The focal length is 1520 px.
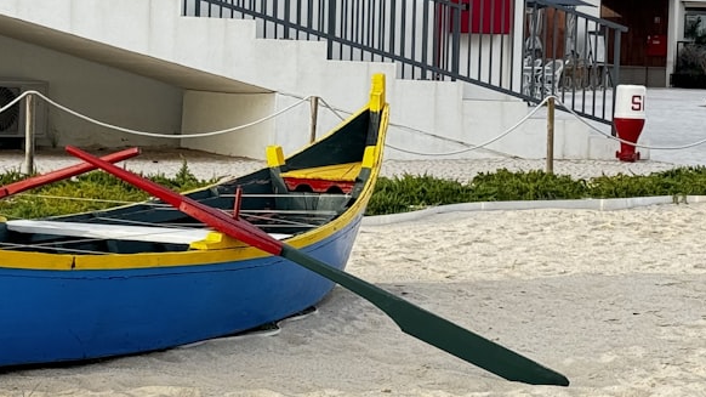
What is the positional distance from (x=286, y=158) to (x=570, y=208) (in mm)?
4006

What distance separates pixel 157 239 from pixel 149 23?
28.2 ft

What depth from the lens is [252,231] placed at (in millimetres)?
7526

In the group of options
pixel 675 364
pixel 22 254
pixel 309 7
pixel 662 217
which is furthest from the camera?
pixel 309 7

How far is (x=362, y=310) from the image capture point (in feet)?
29.9

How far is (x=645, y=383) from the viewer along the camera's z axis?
742cm

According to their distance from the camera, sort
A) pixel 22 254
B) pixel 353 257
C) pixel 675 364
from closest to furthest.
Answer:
pixel 22 254 → pixel 675 364 → pixel 353 257

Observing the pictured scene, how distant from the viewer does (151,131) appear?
19267 mm

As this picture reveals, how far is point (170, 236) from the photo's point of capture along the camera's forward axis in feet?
26.0

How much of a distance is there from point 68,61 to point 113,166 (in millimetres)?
11299

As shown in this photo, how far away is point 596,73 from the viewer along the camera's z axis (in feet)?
60.7

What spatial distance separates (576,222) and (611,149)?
5.54 meters

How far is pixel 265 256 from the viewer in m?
7.85

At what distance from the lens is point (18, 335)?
6.87m

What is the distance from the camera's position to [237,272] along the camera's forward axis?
25.3ft

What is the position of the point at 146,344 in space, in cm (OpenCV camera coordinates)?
(-102, 72, 747)

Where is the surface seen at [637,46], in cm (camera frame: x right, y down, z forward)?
(953, -508, 5066)

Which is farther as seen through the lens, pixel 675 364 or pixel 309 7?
pixel 309 7

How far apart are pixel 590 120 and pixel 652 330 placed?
997cm

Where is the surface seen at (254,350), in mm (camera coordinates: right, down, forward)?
(-513, 787, 7875)

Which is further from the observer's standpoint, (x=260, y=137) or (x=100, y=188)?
(x=260, y=137)

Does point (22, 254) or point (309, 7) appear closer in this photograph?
point (22, 254)

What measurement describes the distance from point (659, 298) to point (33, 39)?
32.2 feet
